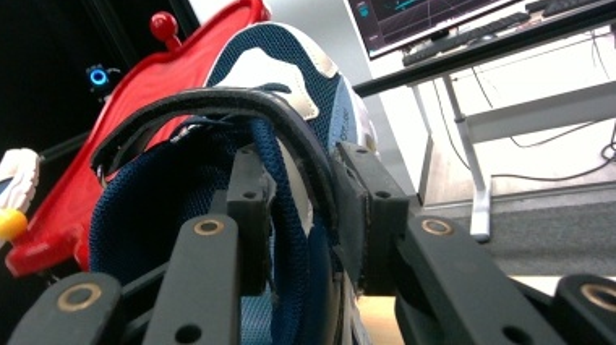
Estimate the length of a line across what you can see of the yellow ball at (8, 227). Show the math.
Actual span ≈ 3.2 cm
Edges: (8, 208), (8, 240)
Span in the image = 240 - 208 = 32 px
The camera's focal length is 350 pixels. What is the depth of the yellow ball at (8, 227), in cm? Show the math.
Distance = focal length · actual span / span in the image = 350 · 3.2 / 32 = 35.0 cm
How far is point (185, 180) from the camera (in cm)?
12.1
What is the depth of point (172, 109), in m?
0.10
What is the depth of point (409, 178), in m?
1.75
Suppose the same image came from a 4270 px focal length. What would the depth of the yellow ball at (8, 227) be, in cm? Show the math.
Distance = focal length · actual span / span in the image = 4270 · 3.2 / 32 = 427.0 cm
